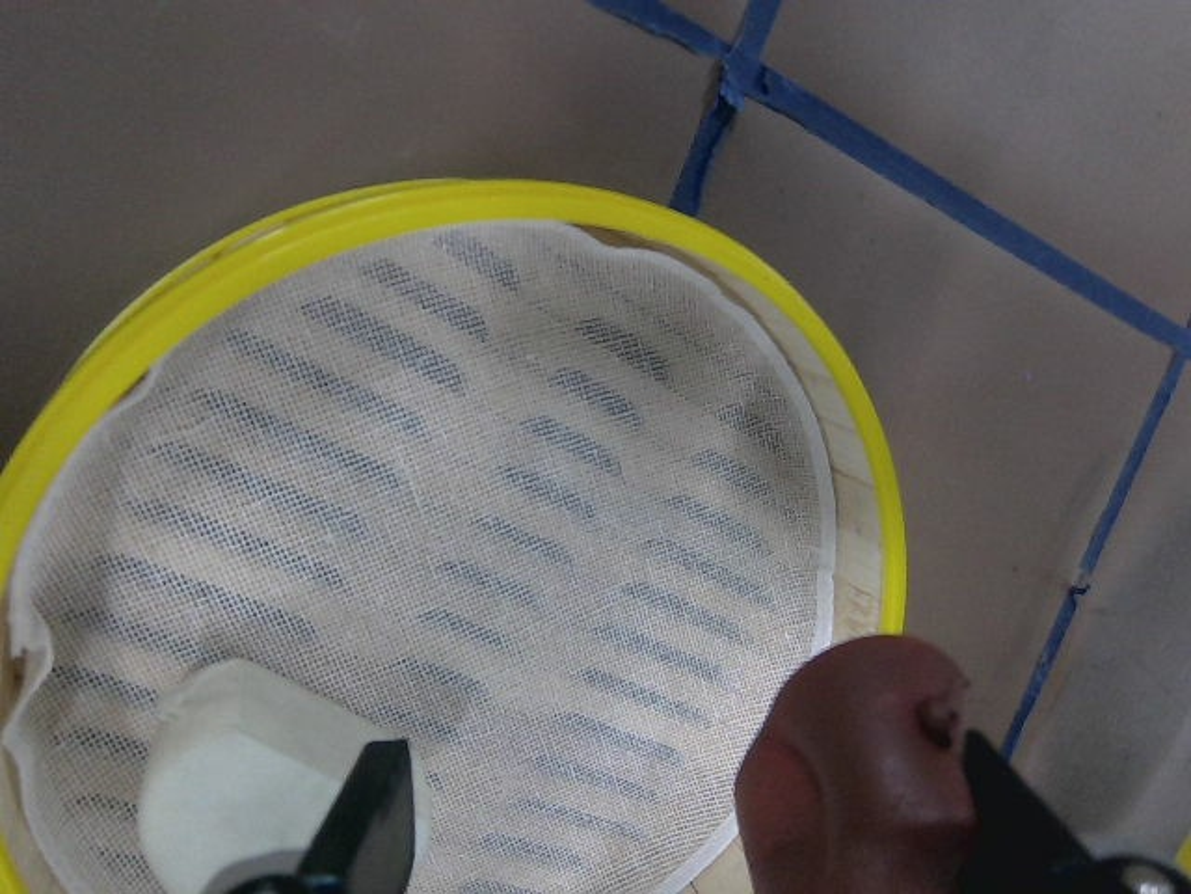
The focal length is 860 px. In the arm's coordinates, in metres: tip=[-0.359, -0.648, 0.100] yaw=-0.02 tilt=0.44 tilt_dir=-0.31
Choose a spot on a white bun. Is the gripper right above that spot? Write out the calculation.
White bun: pixel (244, 783)
Where the gripper would land: (525, 602)
Offset right in the picture ~ -0.074 m
Offset up in the picture ~ -0.029 m
Picture right, in the arm's axes = (cos(yaw), sin(yaw)) = (cos(-0.02), sin(-0.02)) = (1.000, -0.020)
Picture up, in the arm's axes = (-sin(yaw), cos(yaw)) = (0.020, 1.000)
Move = offset right * picture right + offset up * picture up = -0.074 * (1.000, -0.020) + (-0.029) * (0.020, 1.000) = (-0.075, -0.028) m
New position = tip + move = (-0.359, -0.648) + (-0.075, -0.028) = (-0.434, -0.676) m
Length of the move = sqrt((-0.075)**2 + (-0.028)**2) = 0.080 m
Lined up (within 0.02 m)? 0.080 >= 0.02, so no
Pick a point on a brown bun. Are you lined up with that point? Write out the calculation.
Brown bun: pixel (856, 764)
Where the gripper would land: (525, 602)
Offset right in the picture ~ 0.021 m
Offset up in the picture ~ 0.009 m (measured in the arm's xy plane; from this camera angle, the point appears below the landing spot)
Picture right, in the arm's axes = (cos(yaw), sin(yaw)) = (cos(-0.02), sin(-0.02)) = (1.000, -0.020)
Picture up, in the arm's axes = (-sin(yaw), cos(yaw)) = (0.020, 1.000)
Move = offset right * picture right + offset up * picture up = 0.021 * (1.000, -0.020) + 0.009 * (0.020, 1.000) = (0.021, 0.009) m
New position = tip + move = (-0.359, -0.648) + (0.021, 0.009) = (-0.338, -0.639) m
Length of the move = sqrt(0.021**2 + 0.009**2) = 0.023 m
Lined up (within 0.02 m)? 0.023 >= 0.02, so no
